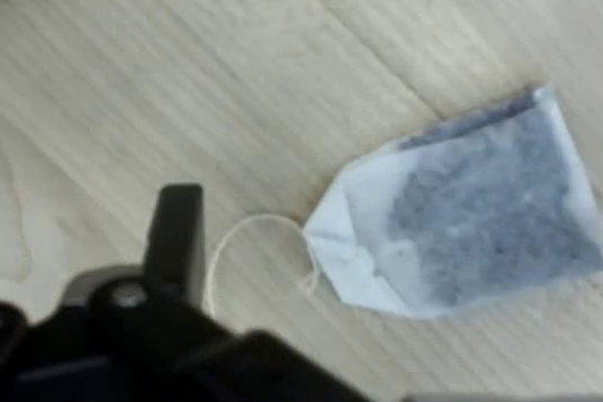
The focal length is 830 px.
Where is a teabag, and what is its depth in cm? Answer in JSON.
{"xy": [454, 220], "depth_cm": 17.7}
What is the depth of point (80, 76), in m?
0.170
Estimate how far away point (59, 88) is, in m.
0.170
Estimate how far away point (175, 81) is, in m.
0.170
